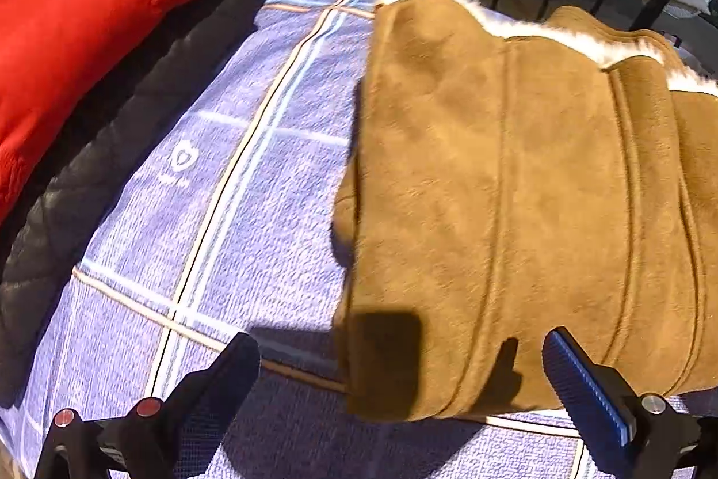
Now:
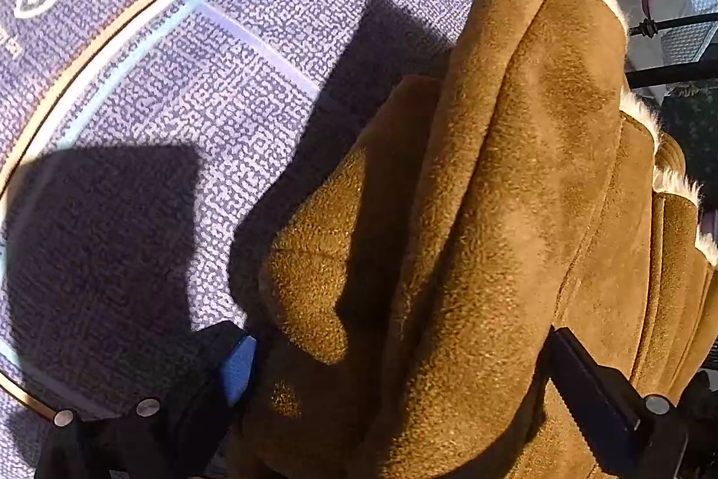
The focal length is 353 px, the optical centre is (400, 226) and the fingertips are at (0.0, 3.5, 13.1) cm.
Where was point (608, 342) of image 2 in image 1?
[581, 188]
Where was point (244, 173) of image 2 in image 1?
[326, 195]
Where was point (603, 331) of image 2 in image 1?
[571, 180]
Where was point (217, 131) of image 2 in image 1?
[307, 181]
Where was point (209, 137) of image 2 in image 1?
[303, 186]
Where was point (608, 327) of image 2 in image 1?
[576, 177]
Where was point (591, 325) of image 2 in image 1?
[554, 179]
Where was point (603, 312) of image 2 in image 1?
[566, 167]
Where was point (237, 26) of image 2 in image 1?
[297, 132]
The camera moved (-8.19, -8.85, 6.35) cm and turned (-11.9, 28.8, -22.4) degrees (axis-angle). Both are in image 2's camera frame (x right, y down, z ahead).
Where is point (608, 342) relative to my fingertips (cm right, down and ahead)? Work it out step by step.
Match in image 1: (581, 188)
Lens distortion: too large to triangulate
Depth by eye ≈ 13.3 cm
Right of the camera ≈ 9.4 cm
Down from the camera ≈ 5.2 cm
Offset = (right, down, depth) − fingertips = (9.4, 5.2, 13.3) − (0.0, 3.5, 13.1) = (9.4, 1.7, 0.2) cm
Between the fingers? no
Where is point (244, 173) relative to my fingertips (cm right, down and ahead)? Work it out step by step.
Match in image 1: (326, 195)
Lens distortion: small
Corrected for the turn = (326, 195) rotated by (11.9, -28.8, 22.4) degrees = (134, 21)
Parallax in y = 21 − 173 = -152 px
Pixels from centre = 21 − 226 = -205 px
Depth = (focal length × move down − pixels from centre × move ahead) / parallax = (353 × (-8.85) − (-205) × 6.35) / (-152) = (-3124.05 − (-1301.75)) / (-152) = -1822.3 / (-152) = 12.0 cm
Right of the camera ≈ -5.8 cm
Down from the camera ≈ -2.0 cm
Offset = (right, down, depth) − fingertips = (-5.8, -2.0, 12.0) − (0.0, 3.5, 13.1) = (-5.8, -5.5, -1.1) cm
Between the fingers? no
